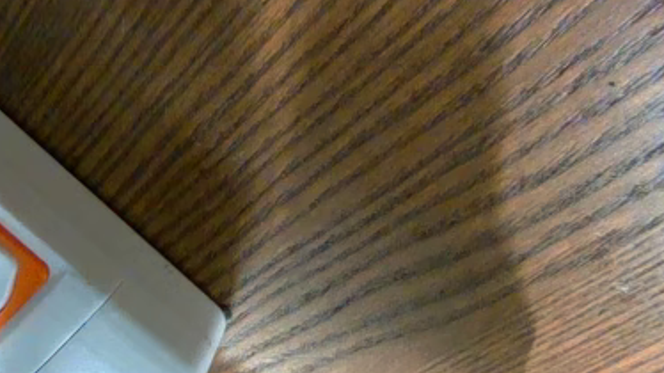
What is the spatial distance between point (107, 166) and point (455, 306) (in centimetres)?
6.6

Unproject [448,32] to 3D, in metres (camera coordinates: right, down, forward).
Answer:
(0.016, -0.021, 0.082)

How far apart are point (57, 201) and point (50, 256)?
10mm

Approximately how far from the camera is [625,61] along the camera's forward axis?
8.0cm

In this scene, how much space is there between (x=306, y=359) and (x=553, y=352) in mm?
45

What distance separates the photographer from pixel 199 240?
0.339ft

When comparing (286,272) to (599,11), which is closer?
(599,11)

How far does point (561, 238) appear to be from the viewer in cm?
9.3

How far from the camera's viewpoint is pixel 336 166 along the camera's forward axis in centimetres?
9.3

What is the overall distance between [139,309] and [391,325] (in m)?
0.045

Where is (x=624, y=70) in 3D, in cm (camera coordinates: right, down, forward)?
(3.9, -1.6, 8.1)

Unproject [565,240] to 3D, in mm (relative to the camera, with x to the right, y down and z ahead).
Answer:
(37, 9, 93)

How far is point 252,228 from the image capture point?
100mm

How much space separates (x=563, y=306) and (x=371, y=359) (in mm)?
36

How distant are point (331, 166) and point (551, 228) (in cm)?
3.6

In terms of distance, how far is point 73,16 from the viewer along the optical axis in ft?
0.289

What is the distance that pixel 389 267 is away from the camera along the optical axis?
0.100m

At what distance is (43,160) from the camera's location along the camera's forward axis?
9.5 cm

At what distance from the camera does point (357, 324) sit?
4.19 inches

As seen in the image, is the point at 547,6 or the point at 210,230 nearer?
the point at 547,6
